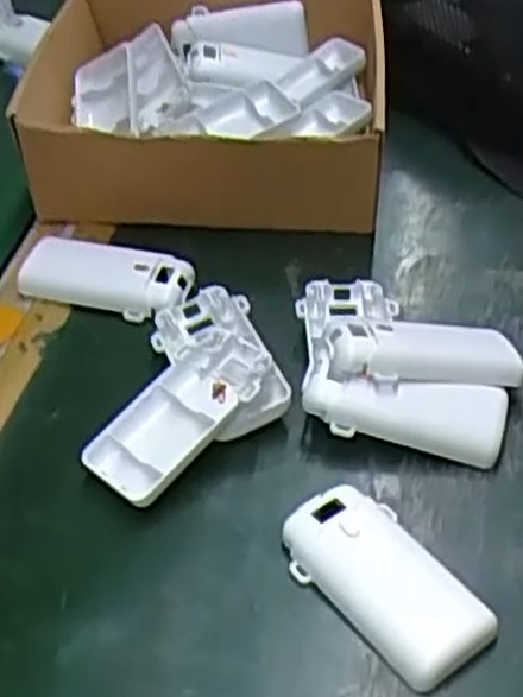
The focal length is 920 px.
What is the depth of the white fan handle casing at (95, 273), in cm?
50.7
